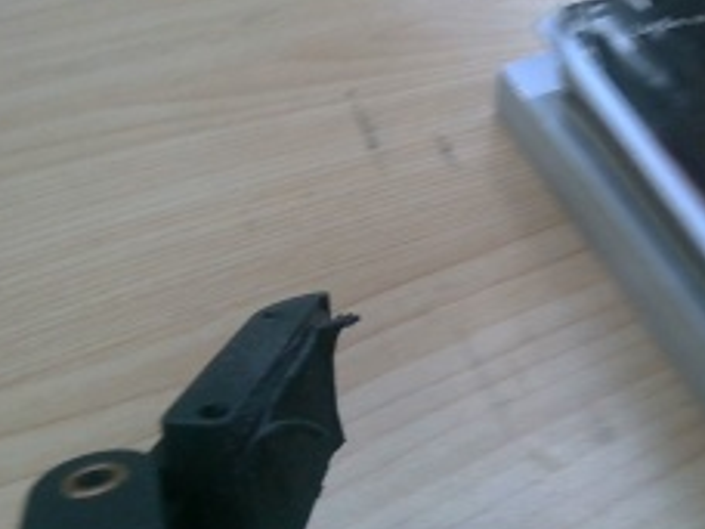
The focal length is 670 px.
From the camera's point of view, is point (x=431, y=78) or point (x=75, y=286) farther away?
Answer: Point (x=431, y=78)
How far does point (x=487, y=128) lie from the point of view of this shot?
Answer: 0.216 metres
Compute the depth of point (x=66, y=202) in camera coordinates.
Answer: 0.218 metres
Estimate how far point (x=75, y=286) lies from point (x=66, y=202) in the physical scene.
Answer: 0.032 metres
